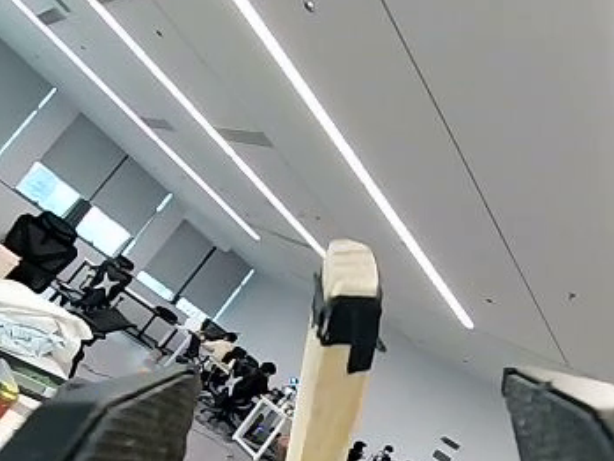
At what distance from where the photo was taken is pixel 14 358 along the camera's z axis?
146.3cm

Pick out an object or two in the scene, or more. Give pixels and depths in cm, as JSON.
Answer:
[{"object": "held leg", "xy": [324, 430], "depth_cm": 10.8}]

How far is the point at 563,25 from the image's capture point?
2.292m

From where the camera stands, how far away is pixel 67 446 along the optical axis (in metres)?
0.056

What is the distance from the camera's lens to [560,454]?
0.069 meters

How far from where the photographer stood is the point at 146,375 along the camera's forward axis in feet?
0.252

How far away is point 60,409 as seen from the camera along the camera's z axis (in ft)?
0.211

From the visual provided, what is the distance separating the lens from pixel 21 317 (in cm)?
155.4

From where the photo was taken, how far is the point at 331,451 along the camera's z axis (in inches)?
4.36
